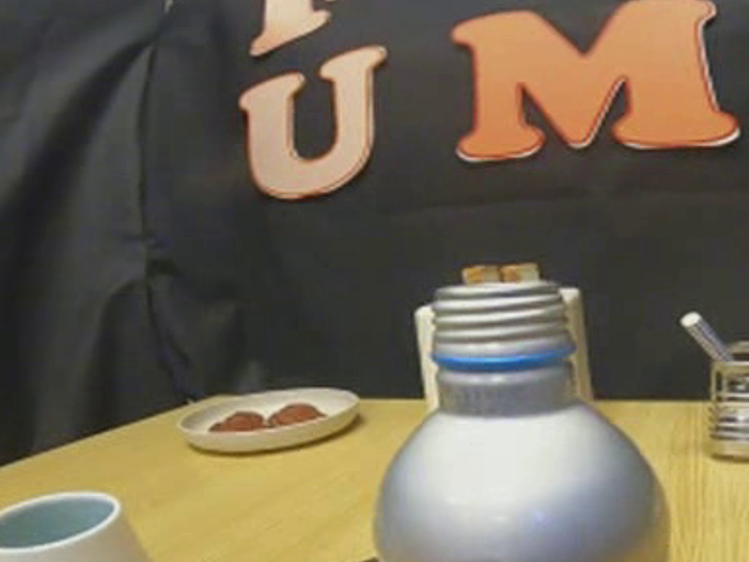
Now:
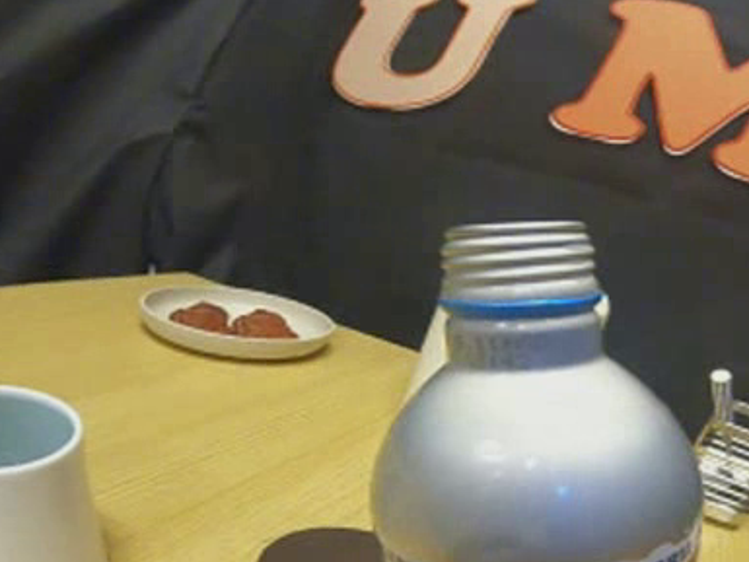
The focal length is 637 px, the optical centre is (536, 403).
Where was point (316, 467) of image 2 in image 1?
[362, 515]
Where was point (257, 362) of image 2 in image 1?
[298, 447]
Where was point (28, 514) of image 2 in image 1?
out of view
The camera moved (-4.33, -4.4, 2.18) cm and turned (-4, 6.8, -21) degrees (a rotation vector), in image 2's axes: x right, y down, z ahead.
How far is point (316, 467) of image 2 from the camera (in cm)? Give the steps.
In image 1: (362, 515)
Lens distortion: too large to triangulate
Depth ≈ 36.9 cm
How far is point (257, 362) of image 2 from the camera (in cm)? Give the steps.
In image 1: (298, 447)
Lens distortion: too large to triangulate
Depth ≈ 50.7 cm
